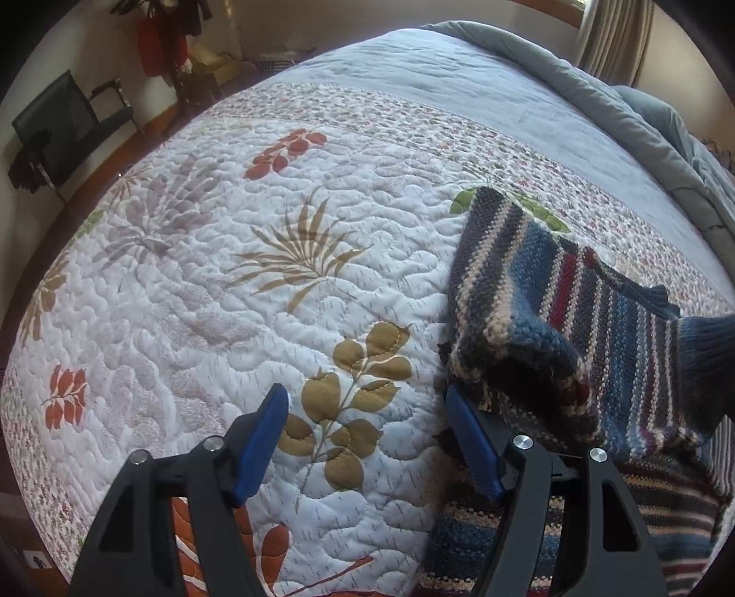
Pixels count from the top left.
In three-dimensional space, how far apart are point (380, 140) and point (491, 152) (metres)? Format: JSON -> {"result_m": 0.141}
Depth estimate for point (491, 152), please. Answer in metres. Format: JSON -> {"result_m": 0.284}
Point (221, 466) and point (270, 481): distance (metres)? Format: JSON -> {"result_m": 0.068}
